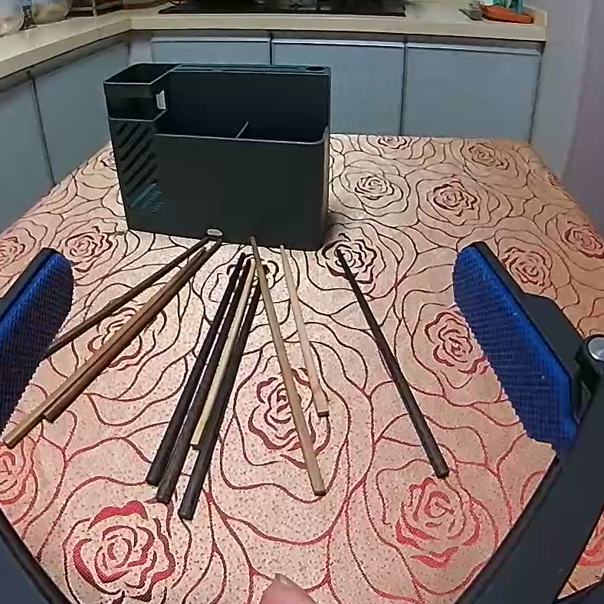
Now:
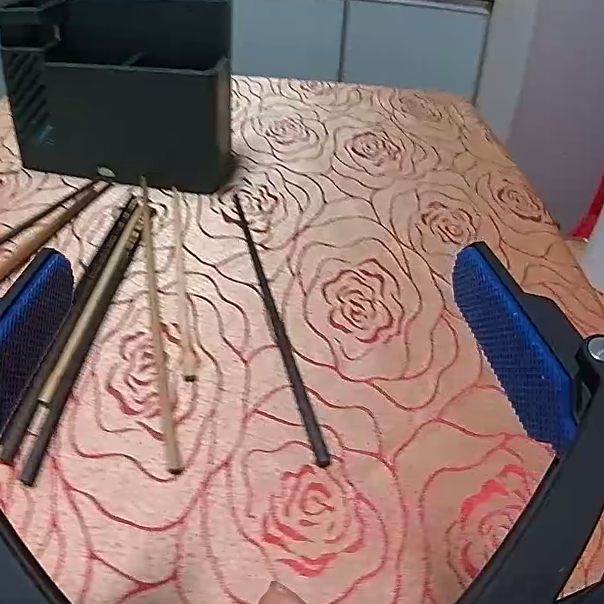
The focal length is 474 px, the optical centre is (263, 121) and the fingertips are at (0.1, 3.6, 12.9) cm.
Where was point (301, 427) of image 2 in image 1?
[421, 447]
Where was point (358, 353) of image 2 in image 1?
[461, 383]
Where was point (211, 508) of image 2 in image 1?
[352, 521]
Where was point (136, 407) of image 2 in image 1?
[278, 442]
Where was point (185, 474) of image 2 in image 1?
[327, 494]
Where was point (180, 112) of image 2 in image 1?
[288, 178]
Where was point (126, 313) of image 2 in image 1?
[256, 362]
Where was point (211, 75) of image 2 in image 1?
[317, 145]
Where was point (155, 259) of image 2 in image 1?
[275, 312]
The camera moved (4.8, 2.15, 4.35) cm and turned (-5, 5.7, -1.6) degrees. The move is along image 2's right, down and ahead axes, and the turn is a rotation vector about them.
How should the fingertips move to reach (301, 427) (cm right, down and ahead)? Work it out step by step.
In image 1: (421, 447)
Lens distortion: too large to triangulate
Depth ≈ 21.2 cm
Right of the camera ≈ 2.0 cm
Down from the camera ≈ 16.2 cm
Offset = (right, down, depth) - fingertips = (2.0, 16.2, 21.2) - (0.1, 3.6, 12.9) = (1.9, 12.6, 8.3) cm
If I closed now, would that point be between the fingertips? no
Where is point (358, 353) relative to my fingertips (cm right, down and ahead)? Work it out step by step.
In image 1: (461, 383)
Lens distortion: too large to triangulate
Depth ≈ 25.9 cm
Right of the camera ≈ 5.8 cm
Down from the camera ≈ 14.1 cm
Offset = (right, down, depth) - fingertips = (5.8, 14.1, 25.9) - (0.1, 3.6, 12.9) = (5.7, 10.5, 13.0) cm
If I closed now, would that point be between the fingertips? no
